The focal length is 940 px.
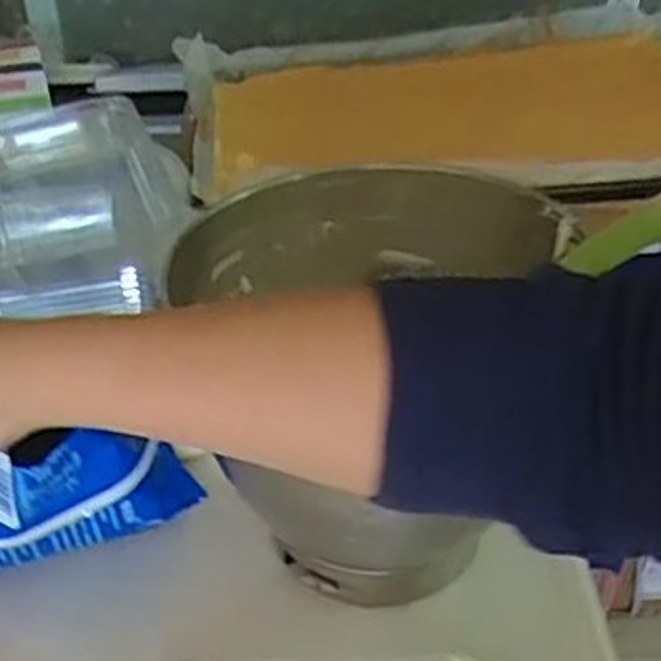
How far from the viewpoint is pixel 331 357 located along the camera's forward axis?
34.1cm

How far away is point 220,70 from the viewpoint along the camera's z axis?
1222 millimetres

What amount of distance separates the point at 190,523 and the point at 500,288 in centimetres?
35.3

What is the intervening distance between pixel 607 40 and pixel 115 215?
79.4 centimetres

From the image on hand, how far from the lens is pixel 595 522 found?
12.25 inches

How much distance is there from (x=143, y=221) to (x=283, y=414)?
39.0 centimetres

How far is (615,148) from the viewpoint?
46.00 inches

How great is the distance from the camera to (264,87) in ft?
4.206

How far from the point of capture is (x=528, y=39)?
4.256 feet

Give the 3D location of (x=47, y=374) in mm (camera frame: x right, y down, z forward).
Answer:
(-111, 17, 364)

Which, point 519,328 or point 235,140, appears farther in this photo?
point 235,140

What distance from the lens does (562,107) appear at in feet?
3.807

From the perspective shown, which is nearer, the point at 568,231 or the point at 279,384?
the point at 279,384

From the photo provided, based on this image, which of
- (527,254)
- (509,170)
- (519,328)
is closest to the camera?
(519,328)

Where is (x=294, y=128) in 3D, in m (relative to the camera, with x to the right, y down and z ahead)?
(-0.051, -0.269, 1.329)

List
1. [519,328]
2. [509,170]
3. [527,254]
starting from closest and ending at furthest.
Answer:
[519,328] → [527,254] → [509,170]

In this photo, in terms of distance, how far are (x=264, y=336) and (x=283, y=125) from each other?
1.020 meters

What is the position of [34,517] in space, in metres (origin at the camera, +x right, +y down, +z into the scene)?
(-0.184, 0.115, 0.566)

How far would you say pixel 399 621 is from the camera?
60.5 centimetres

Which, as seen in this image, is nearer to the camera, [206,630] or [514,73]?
[206,630]

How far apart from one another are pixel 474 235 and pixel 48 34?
112.1 cm

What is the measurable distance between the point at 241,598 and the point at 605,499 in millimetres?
378

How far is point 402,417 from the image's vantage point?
33.5 centimetres
